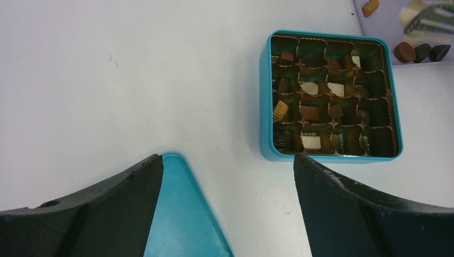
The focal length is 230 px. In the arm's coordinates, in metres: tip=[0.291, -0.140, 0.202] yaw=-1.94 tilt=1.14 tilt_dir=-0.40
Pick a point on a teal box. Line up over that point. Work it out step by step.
Teal box: pixel (341, 61)
Where the gripper would land: (220, 176)
Error right in the picture ≈ 0.187 m
Error up in the picture ≈ 0.173 m
Picture right, in the arm's axes = (cos(yaw), sin(yaw)) = (cos(-1.94), sin(-1.94)) = (-0.361, -0.933)
Picture up, in the arm's axes = (-sin(yaw), cos(yaw)) = (0.933, -0.361)
Move = error right × picture right + error up × picture up = 0.187 × (-0.361, -0.933) + 0.173 × (0.933, -0.361) = (0.094, -0.237) m
Goal = tip + move = (0.291, -0.140) + (0.094, -0.237) = (0.385, -0.377) m
Length of the move = √(0.094² + (-0.237)²) = 0.255 m
Lined up before the move (within 0.02 m)? 0.255 ≥ 0.02, so no
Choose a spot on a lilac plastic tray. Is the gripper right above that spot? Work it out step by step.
Lilac plastic tray: pixel (382, 27)
Where the gripper would land: (220, 176)
Error right in the picture ≈ 0.288 m
Error up in the picture ≈ 0.261 m
Picture right, in the arm's axes = (cos(yaw), sin(yaw)) = (cos(-1.94), sin(-1.94)) = (-0.361, -0.933)
Picture up, in the arm's axes = (-sin(yaw), cos(yaw)) = (0.933, -0.361)
Move = error right × picture right + error up × picture up = 0.288 × (-0.361, -0.933) + 0.261 × (0.933, -0.361) = (0.140, -0.363) m
Goal = tip + move = (0.291, -0.140) + (0.140, -0.363) = (0.431, -0.503) m
Length of the move = √(0.140² + (-0.363)²) = 0.389 m
Lined up (within 0.02 m)? 0.389 ≥ 0.02, so no
